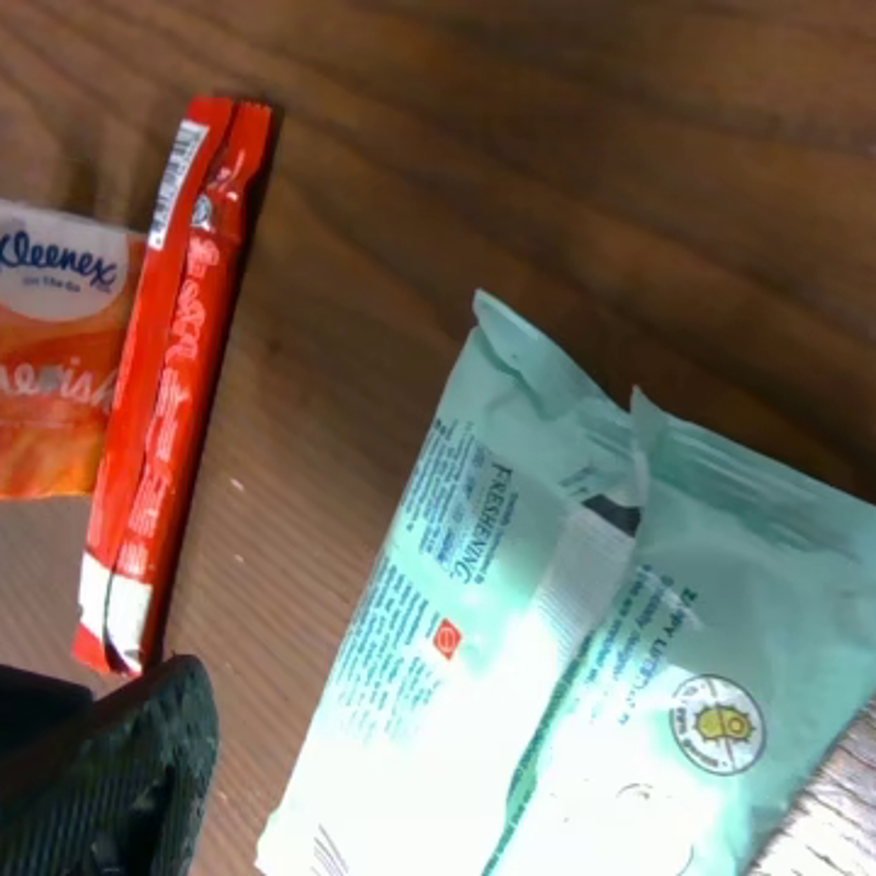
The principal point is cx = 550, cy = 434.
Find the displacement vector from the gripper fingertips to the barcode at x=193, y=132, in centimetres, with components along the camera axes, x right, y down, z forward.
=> -8.8, -10.9, 9.9
